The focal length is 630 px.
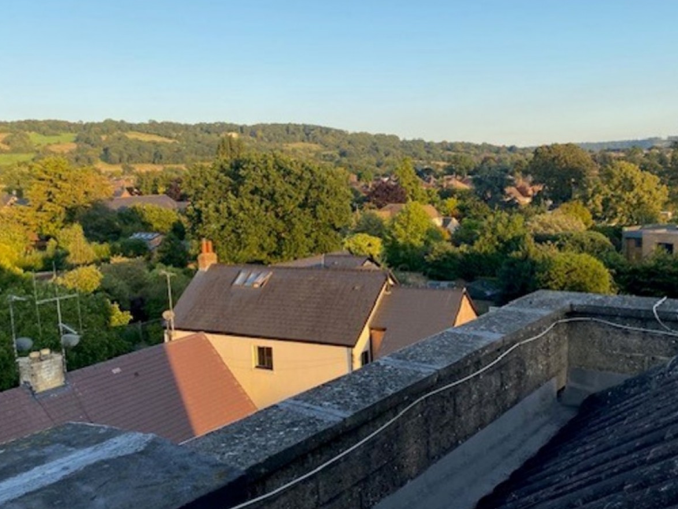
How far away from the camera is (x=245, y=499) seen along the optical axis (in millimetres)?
1622

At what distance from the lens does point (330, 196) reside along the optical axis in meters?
32.5

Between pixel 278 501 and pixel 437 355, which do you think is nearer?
pixel 278 501

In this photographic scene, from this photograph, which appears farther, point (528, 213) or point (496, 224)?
point (528, 213)

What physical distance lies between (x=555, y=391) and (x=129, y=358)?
30.6ft

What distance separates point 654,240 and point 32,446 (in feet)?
98.1

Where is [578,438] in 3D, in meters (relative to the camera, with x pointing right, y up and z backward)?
(0.96, -0.74, -2.50)

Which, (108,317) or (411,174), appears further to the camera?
(411,174)

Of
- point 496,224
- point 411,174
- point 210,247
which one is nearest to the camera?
point 210,247

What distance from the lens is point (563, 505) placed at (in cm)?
159

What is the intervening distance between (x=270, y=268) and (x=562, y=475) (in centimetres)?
1560

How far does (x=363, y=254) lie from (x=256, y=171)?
710cm

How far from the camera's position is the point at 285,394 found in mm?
14445

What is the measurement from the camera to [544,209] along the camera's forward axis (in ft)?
132

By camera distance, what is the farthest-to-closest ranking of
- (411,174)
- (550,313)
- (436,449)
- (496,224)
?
(411,174) > (496,224) > (550,313) > (436,449)

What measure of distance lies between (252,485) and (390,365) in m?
0.97

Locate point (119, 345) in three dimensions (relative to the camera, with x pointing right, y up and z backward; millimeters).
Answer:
(-5628, -2321, -16632)

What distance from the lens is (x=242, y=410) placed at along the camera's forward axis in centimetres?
1128

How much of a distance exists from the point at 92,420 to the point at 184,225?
86.3 ft

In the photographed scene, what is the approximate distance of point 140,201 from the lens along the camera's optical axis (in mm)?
51259

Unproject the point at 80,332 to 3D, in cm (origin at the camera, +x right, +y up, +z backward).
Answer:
(-636, -192, -1599)

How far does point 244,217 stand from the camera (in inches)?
1228

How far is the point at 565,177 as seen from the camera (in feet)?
175
